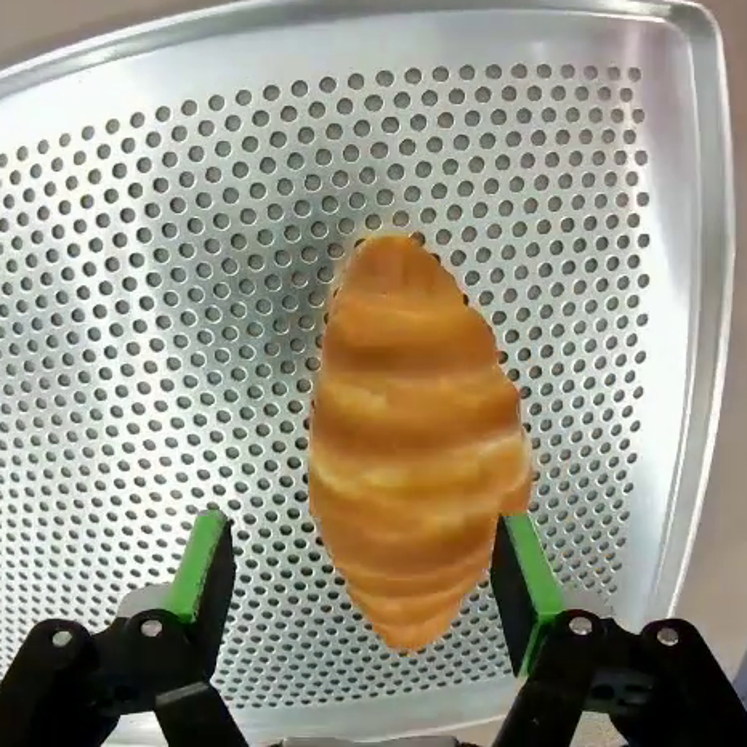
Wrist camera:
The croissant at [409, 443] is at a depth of 14.9 cm.
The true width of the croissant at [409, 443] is 6.3 cm.
